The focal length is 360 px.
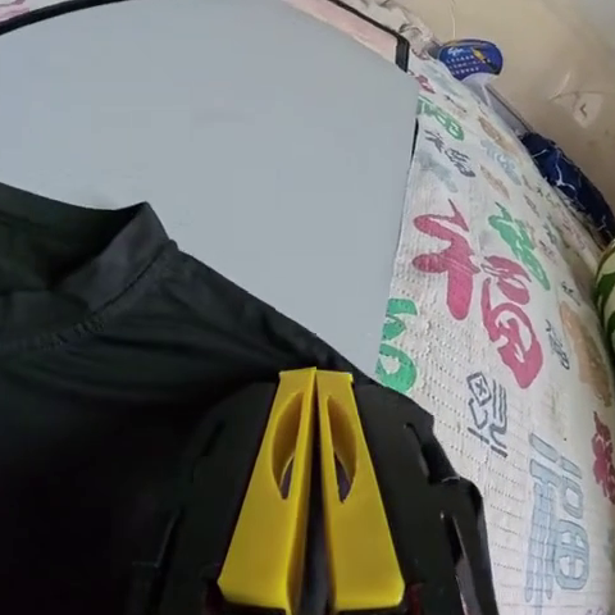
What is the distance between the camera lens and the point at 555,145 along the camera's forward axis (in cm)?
172.2

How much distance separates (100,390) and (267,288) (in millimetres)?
169

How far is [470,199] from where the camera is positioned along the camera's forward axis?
74.7 cm

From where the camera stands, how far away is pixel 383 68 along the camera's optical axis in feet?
3.326

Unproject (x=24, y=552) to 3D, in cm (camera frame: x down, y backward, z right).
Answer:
(12.5, -13.0, -16.0)

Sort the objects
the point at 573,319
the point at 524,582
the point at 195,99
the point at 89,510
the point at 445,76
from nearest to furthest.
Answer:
the point at 89,510, the point at 524,582, the point at 195,99, the point at 573,319, the point at 445,76

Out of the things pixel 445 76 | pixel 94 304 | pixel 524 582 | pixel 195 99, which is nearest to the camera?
pixel 94 304

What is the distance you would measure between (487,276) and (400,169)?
238 millimetres

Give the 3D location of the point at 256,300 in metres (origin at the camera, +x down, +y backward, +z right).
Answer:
(-0.006, -0.290, -0.041)

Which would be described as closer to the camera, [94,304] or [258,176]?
[94,304]

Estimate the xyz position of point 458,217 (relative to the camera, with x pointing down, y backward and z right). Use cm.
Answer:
(-17.9, -65.0, 28.2)

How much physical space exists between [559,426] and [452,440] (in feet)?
1.058

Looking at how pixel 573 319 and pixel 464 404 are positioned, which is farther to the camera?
pixel 573 319

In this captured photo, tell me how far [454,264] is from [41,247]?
524 millimetres

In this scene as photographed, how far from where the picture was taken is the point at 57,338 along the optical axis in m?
0.204

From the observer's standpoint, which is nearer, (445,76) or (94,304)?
(94,304)

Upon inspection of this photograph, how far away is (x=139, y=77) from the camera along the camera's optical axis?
0.420 m

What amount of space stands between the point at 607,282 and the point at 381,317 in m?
1.105

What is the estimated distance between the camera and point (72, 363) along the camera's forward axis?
0.669 feet

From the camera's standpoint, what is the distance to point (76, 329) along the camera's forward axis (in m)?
0.212

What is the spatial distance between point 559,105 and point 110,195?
2628 mm

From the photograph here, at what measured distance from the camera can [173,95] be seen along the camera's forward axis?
1.400 feet

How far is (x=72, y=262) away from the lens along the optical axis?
240 millimetres
